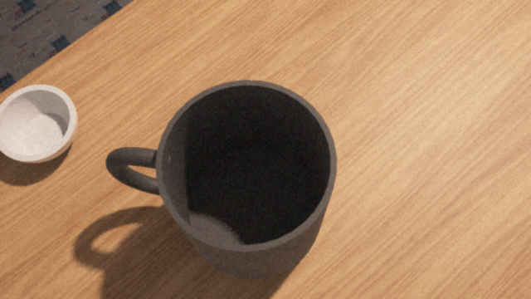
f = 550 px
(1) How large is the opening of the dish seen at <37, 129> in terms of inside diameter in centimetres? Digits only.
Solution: 4.6
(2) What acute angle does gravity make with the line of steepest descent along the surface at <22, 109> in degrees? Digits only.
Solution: 26
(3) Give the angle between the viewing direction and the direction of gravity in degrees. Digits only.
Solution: 21
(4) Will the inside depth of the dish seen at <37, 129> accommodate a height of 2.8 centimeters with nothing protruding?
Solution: No
